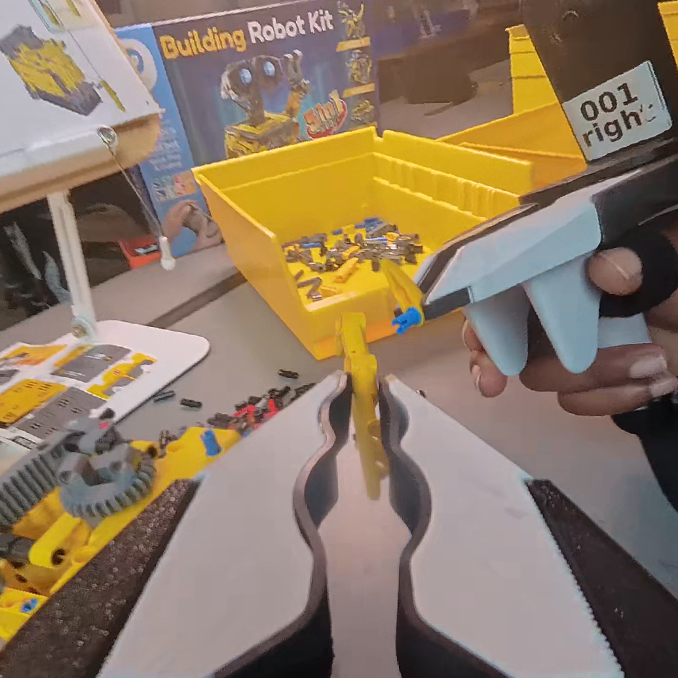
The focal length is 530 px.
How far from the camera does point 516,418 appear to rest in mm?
319

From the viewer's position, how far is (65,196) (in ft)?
1.368

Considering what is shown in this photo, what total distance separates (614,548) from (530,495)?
0.016 m

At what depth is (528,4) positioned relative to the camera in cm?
24.2

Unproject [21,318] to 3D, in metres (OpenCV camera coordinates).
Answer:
(-1.387, -0.047, 2.497)

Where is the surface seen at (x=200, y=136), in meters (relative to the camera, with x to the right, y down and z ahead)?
(-0.151, -0.215, 0.660)

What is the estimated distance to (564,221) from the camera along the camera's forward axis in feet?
0.553

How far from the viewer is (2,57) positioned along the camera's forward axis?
376 millimetres

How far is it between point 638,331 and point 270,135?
0.559 m

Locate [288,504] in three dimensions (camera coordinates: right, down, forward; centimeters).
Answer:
(-0.8, 2.9, 8.7)

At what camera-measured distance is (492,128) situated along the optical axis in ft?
1.886

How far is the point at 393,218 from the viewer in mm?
644

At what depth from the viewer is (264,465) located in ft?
0.322

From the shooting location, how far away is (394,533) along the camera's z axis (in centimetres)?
25.5
